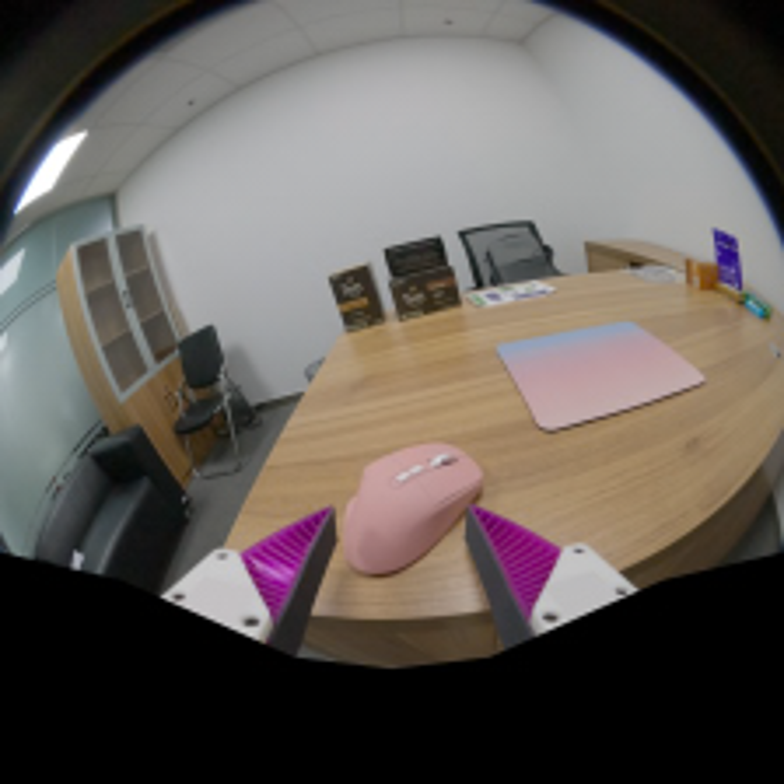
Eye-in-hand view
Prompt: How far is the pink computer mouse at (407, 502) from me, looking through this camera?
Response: I'd say 7.9 inches.

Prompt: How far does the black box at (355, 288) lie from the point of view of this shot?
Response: The black box at (355, 288) sits about 26.7 inches away.

